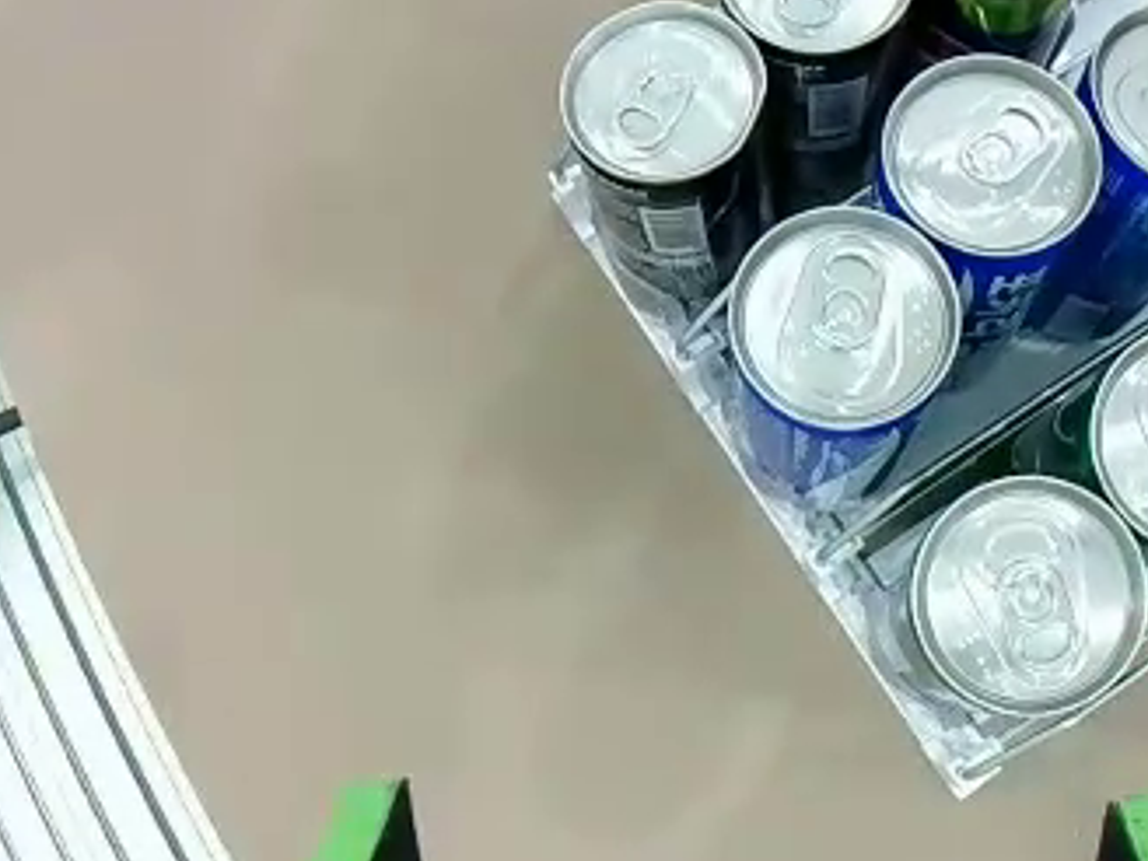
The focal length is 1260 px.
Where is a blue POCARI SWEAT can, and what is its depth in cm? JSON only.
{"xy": [845, 299], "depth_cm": 27.5}
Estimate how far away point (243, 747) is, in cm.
40.6
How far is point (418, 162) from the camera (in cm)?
44.0
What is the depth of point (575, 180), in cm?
41.1
